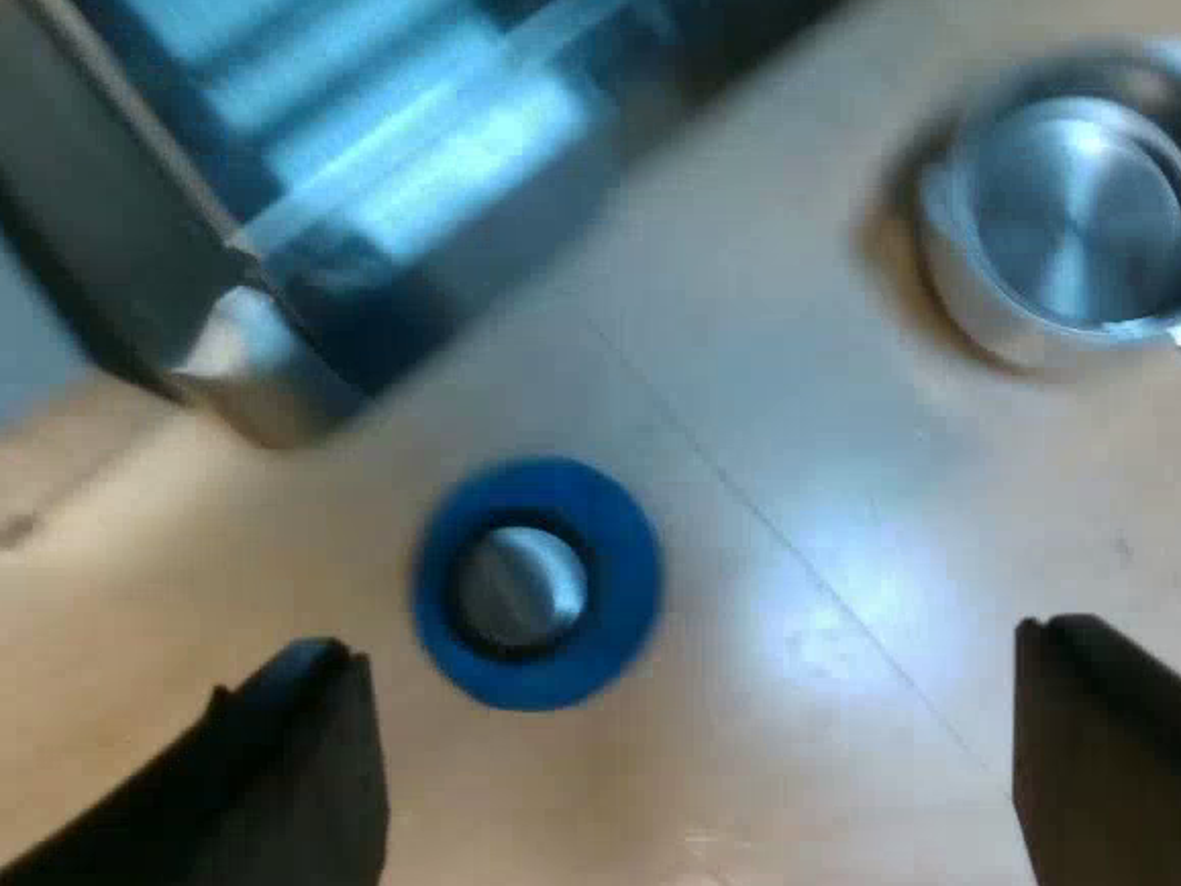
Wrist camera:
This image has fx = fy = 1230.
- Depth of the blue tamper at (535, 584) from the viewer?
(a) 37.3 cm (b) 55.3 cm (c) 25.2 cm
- c
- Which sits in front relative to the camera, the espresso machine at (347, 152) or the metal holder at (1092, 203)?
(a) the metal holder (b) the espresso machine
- b
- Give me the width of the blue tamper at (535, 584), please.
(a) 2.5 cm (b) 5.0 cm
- b
